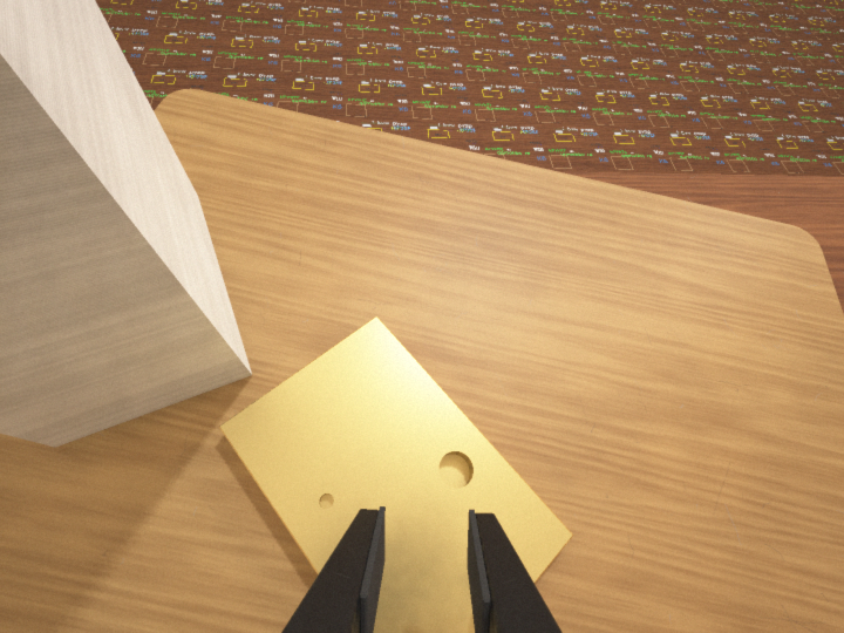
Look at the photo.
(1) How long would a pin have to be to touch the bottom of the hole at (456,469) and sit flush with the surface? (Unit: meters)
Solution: 0.007
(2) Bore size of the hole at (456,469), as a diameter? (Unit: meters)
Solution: 0.013
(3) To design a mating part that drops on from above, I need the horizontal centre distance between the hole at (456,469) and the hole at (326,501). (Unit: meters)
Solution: 0.048
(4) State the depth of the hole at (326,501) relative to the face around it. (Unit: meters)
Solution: 0.003
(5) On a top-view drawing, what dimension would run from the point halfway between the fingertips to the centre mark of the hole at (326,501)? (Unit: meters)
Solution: 0.032
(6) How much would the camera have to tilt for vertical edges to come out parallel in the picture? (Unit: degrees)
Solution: 62
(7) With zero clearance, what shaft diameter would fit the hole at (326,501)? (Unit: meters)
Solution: 0.005
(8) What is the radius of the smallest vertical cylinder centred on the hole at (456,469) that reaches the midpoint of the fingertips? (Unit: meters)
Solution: 0.026
